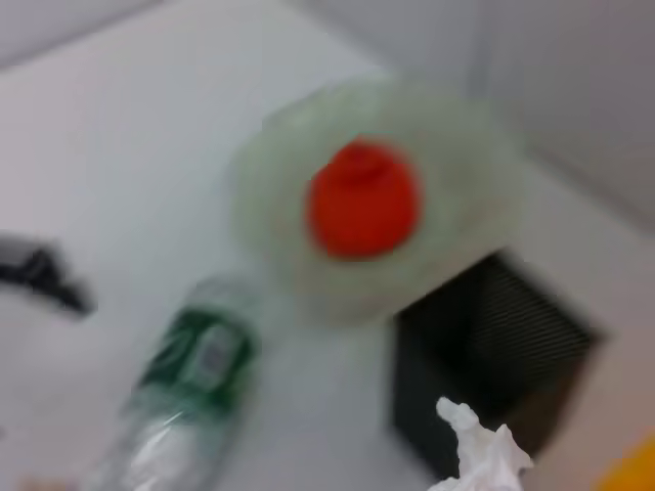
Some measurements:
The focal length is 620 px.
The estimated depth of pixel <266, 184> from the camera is 486 mm.
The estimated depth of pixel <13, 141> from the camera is 605 mm.
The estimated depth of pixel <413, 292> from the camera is 442 mm.
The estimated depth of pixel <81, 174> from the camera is 565 mm.
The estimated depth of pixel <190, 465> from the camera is 341 mm.
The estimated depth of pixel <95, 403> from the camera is 411 mm.
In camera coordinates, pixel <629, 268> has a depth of 445 mm.
